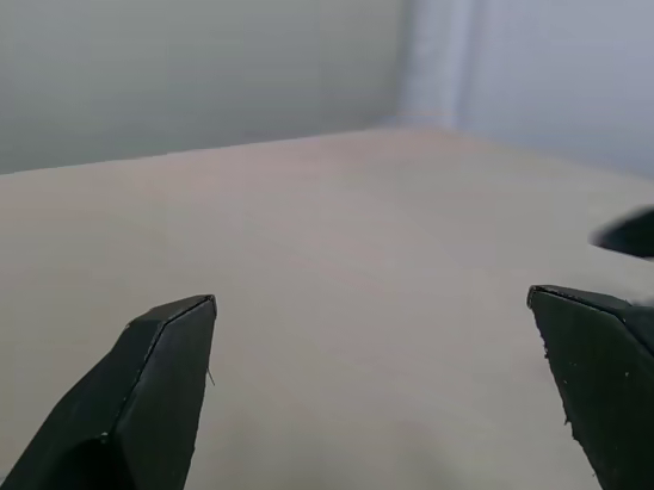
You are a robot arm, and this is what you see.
Pick the nearer of the surface at x=327, y=111 and the surface at x=152, y=364. the surface at x=152, y=364
When you look at this picture and think about how far things are from the camera, which would you say is nearer, the surface at x=174, y=322 or the surface at x=362, y=60? the surface at x=174, y=322
The surface at x=341, y=7 and the surface at x=634, y=414: which one is nearer to the camera? the surface at x=634, y=414
What depth would a depth sensor at the camera report for the surface at x=116, y=407? No need to be exact. 0.06 m
Please give distance of the surface at x=634, y=414 from the surface at x=174, y=322. No need to be exact. 0.07 m
how far between the surface at x=327, y=111 and the surface at x=116, y=407
No need to be exact. 0.88 m
